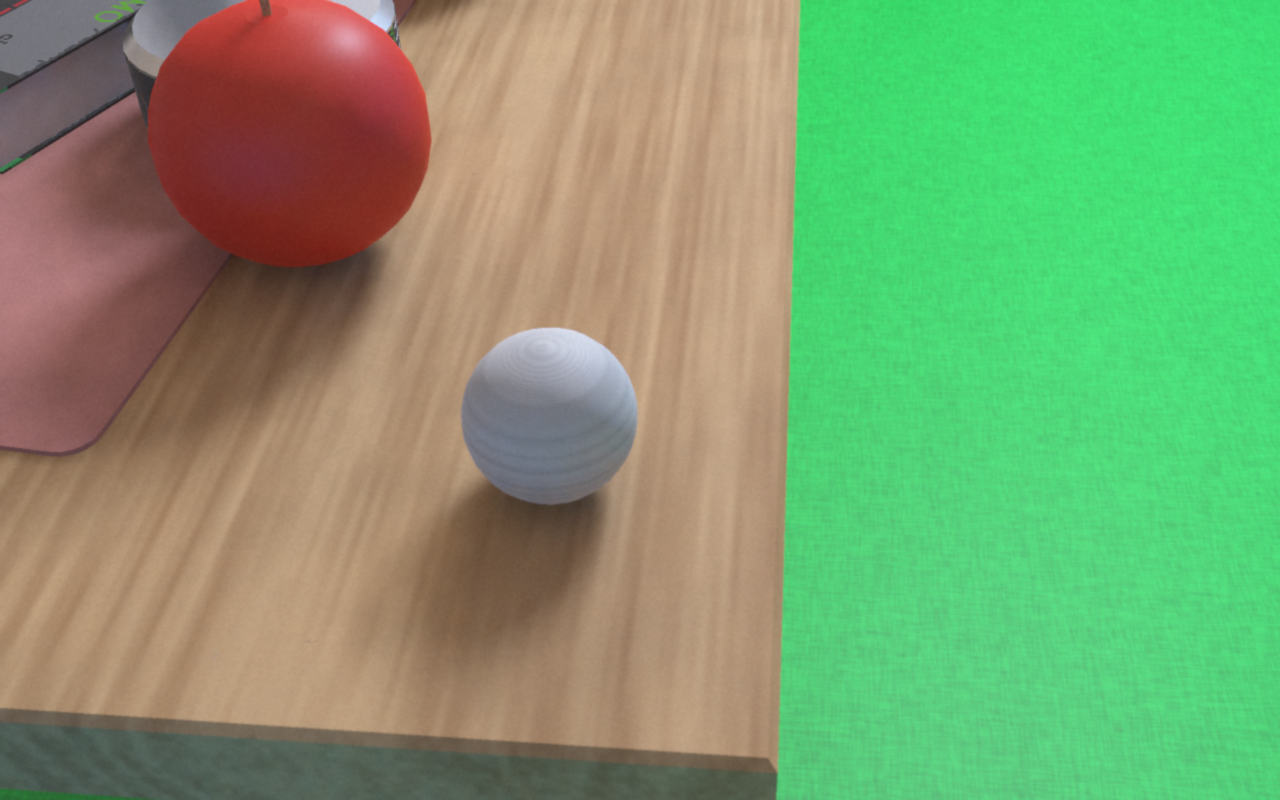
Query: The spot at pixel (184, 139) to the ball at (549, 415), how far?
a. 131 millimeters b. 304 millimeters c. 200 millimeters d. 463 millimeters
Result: a
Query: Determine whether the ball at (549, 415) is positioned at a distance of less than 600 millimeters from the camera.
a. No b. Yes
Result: b
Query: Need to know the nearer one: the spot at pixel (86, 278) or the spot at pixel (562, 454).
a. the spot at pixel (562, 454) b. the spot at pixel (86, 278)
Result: a
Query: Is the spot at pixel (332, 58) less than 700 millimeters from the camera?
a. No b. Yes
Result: b
